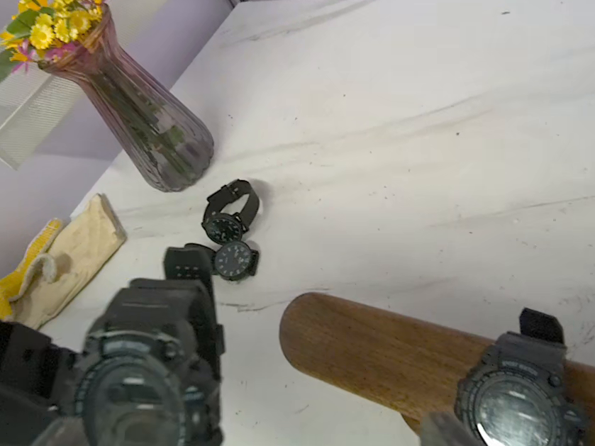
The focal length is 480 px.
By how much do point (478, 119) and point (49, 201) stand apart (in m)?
0.598

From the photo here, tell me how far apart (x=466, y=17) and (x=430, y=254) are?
0.286 m

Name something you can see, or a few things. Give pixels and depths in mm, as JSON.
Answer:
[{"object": "black watch", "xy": [142, 410], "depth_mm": 154}]

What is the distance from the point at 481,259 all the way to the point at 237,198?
25.2 cm

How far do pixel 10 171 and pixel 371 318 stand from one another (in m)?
0.581

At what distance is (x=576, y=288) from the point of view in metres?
0.354

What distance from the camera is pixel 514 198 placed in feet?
1.336

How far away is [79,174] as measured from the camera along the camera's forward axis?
717 mm

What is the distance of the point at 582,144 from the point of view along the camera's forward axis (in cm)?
40.7

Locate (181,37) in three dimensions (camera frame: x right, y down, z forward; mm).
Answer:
(-207, -308, 799)

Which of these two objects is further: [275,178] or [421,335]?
[275,178]

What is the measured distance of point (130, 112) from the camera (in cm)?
52.2

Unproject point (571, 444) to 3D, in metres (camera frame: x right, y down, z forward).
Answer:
(0.113, 0.085, 0.226)

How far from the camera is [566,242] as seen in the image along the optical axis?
37.3 centimetres

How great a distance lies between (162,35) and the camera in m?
0.769

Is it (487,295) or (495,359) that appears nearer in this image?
(495,359)

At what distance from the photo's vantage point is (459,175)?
441mm

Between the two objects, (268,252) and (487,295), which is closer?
(487,295)
